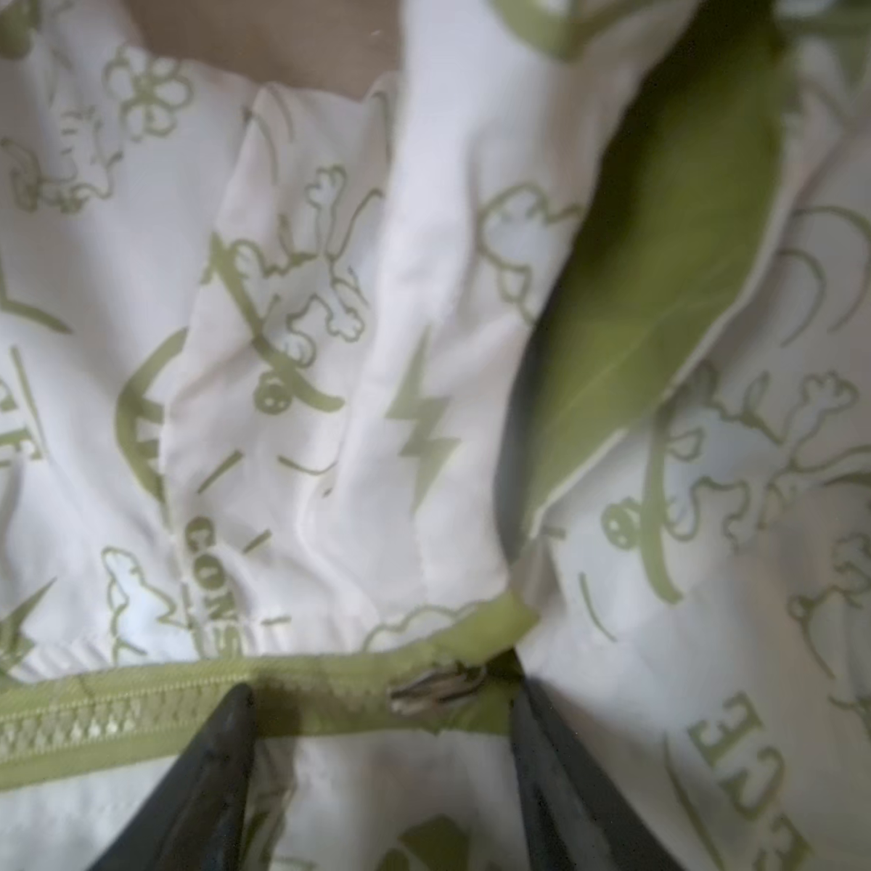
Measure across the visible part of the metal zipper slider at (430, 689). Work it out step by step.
True span ≈ 2.0 cm
Opposite edges: (389, 707), (485, 667)
Span in pixels = √((485 - 389)² + (707 - 667)²) = 104 px
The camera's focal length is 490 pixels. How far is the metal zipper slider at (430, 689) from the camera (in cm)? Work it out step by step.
Depth = focal length · true span / span in pixels = 490 · 2.0 / 104 = 9.4 cm
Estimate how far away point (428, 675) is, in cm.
9.5
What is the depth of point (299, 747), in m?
0.10
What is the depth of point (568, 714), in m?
0.09
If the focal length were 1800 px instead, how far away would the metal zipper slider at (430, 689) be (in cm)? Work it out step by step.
Depth = focal length · true span / span in pixels = 1800 · 2.0 / 104 = 34.6 cm
